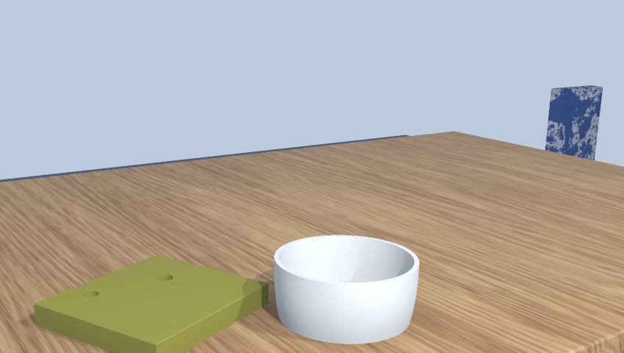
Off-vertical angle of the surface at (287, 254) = 1°
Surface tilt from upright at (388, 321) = 7°
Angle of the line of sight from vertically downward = 77°
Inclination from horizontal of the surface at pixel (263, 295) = 90°
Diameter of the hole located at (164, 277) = 1.5 cm
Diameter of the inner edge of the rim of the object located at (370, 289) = 11.0 cm
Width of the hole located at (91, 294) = 1.2 cm
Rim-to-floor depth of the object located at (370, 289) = 4.2 cm
